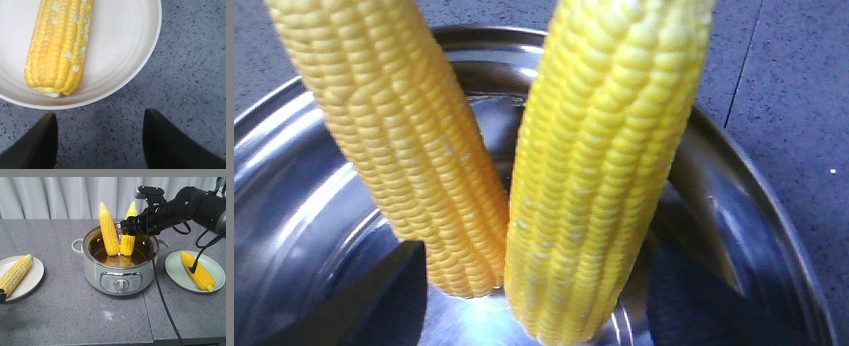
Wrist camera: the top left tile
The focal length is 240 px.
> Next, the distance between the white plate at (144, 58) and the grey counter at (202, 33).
81 mm
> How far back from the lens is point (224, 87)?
233 mm
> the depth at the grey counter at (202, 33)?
247 mm
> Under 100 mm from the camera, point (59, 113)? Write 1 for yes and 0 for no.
0
